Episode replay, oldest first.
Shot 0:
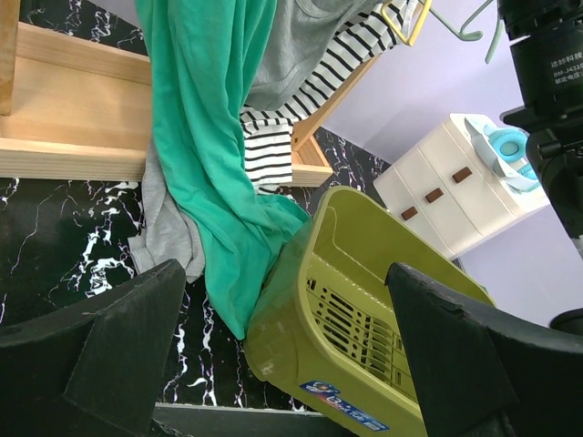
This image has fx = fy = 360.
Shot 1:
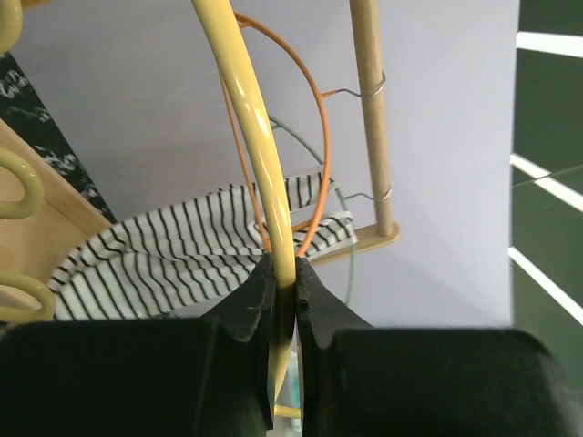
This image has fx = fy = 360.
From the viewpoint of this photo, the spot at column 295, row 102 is 734 millimeters away.
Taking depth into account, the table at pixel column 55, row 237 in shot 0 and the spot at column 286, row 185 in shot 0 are 418 millimeters apart.
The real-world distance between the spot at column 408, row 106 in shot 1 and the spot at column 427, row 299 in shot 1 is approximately 572 millimeters.
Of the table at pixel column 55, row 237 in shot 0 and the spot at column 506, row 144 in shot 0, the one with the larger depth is the spot at column 506, row 144 in shot 0.
